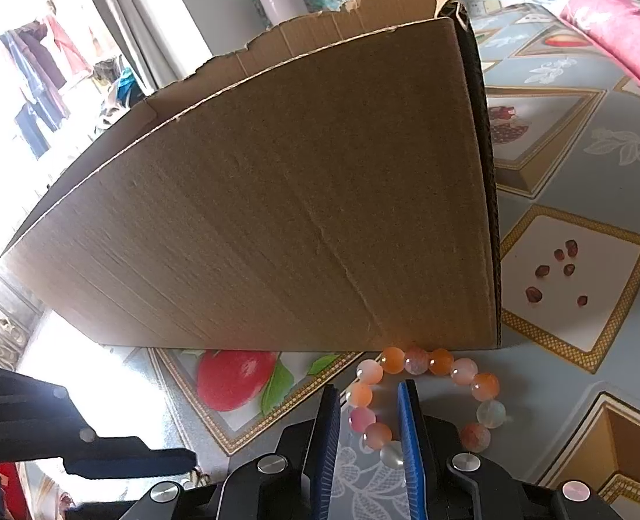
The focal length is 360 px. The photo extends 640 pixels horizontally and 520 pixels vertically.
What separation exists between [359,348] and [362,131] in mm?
103

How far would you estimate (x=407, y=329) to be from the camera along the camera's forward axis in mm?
130

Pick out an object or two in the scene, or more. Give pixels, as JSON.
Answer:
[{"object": "cardboard box", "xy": [304, 218]}]

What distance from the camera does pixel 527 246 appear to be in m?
0.142

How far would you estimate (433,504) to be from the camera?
2.34 inches

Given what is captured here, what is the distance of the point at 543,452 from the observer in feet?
0.290

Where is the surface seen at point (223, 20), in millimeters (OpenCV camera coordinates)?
(-539, -1252, 1511)

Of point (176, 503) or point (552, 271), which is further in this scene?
point (552, 271)

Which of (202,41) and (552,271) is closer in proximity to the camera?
(552,271)

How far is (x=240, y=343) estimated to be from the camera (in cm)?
18.4

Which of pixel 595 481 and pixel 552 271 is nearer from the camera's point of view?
pixel 595 481

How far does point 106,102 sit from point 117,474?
2190 mm

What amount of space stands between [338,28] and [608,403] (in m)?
0.277

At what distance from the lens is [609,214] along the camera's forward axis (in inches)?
4.85

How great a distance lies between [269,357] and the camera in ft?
0.588

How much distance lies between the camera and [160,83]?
1528mm

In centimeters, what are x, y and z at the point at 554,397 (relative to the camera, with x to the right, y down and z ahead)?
(8.1, 4.6, 9.8)

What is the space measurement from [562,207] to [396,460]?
0.137 metres
